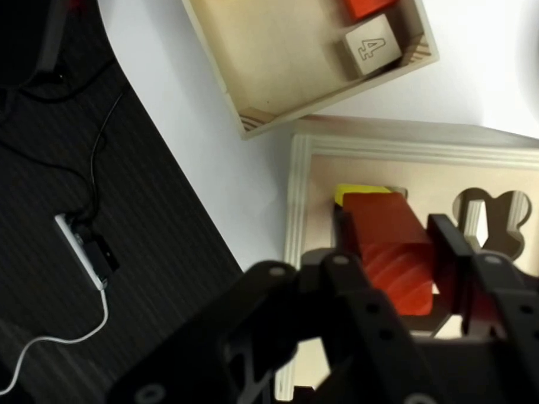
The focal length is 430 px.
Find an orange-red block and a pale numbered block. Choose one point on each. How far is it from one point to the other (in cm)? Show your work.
Orange-red block: pixel (384, 205), depth ≈ 18.8 cm
Pale numbered block: pixel (372, 46), depth ≈ 29.0 cm
Difference in the image plane ≈ 10.4 cm
Depth difference = 29.0 − 18.8 = 10.2 cm
Straight-line distance = √(difference in the image plane² + depth difference²) = √(10.4² + 10.2²) = 14.6 cm
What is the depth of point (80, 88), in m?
1.10
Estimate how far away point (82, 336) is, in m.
1.28
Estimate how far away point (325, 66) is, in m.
0.32
